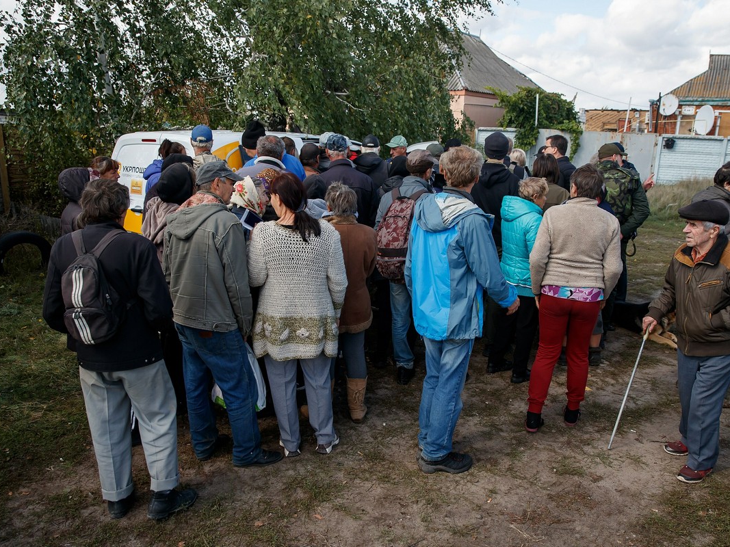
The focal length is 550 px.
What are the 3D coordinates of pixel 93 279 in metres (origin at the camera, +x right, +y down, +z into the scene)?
(-1.32, 0.03, 2.71)

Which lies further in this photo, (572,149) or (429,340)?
(572,149)

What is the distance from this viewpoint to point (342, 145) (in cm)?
583

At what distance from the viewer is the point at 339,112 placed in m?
9.89

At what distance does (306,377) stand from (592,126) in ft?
121

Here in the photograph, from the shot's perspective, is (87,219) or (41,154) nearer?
(87,219)

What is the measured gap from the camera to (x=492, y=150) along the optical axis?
16.9 ft

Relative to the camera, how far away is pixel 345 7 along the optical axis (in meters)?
9.31

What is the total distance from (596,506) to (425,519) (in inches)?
40.0

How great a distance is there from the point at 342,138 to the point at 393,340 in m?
2.29

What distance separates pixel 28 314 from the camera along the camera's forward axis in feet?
20.3

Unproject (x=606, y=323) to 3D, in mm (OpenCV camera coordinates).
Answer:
(2602, 534, 5849)

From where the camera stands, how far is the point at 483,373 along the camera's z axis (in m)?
5.06

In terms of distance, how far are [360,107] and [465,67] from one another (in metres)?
27.8

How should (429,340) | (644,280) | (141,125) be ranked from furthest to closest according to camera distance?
(141,125) > (644,280) > (429,340)

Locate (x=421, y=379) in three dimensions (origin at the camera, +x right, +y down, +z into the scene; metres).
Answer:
(0.51, 0.96, 4.93)

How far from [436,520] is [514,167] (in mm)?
4569

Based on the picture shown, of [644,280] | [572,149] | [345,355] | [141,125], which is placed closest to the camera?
[345,355]

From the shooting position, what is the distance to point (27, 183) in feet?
31.1

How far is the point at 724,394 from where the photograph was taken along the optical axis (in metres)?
3.26

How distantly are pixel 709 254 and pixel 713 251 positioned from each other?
2cm

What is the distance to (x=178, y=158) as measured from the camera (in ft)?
15.2

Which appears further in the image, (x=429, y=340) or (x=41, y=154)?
(x=41, y=154)
